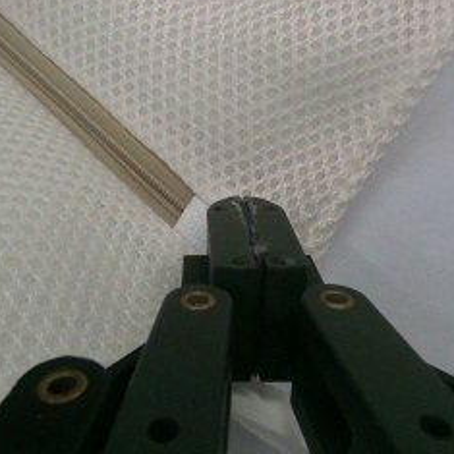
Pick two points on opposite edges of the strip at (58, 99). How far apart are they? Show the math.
Actual size ~ 1.1 cm
Edge pixels: (50, 109), (75, 82)
Size in pixels = sqrt((75 - 50)**2 + (109 - 82)**2) = 37 px
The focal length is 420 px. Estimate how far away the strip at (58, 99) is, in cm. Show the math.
Depth = focal length * actual size / size in pixels = 420 * 1.1 / 37 = 12.5 cm
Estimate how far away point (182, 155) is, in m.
0.109
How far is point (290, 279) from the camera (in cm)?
7.1
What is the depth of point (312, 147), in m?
0.102
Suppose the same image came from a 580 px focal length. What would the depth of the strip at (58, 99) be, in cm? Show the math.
Depth = focal length * actual size / size in pixels = 580 * 1.1 / 37 = 17.2 cm
